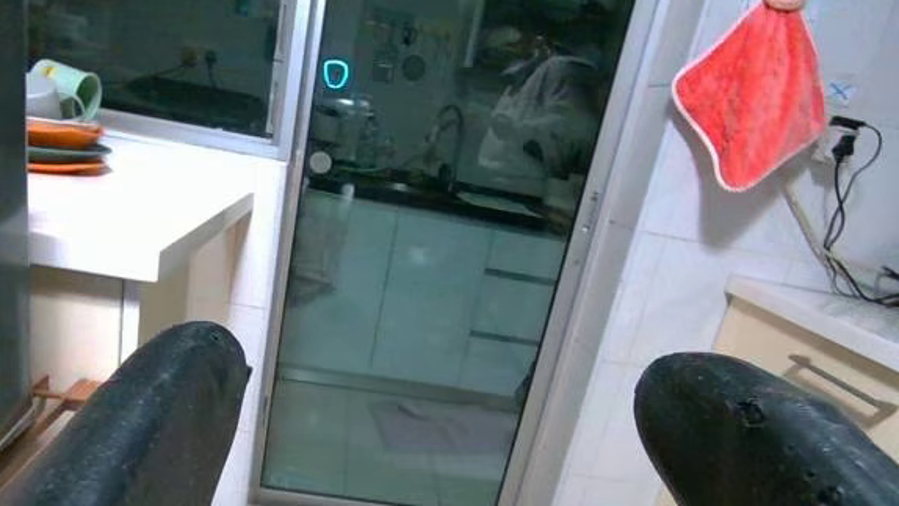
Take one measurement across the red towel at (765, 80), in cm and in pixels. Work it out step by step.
Physical size ≈ 22.8 cm
Opposite edges: (722, 38), (820, 132)
Size in the image = √((820 - 722)² + (132 - 38)²) = 136 px
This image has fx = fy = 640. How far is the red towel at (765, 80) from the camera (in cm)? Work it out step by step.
Depth = focal length · physical size / size in the image = 640 · 22.8 / 136 = 107.3 cm
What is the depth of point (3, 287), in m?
0.475
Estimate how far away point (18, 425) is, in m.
0.526
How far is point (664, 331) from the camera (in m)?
1.216
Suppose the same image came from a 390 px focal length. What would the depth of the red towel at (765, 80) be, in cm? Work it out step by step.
Depth = focal length · physical size / size in the image = 390 · 22.8 / 136 = 65.4 cm
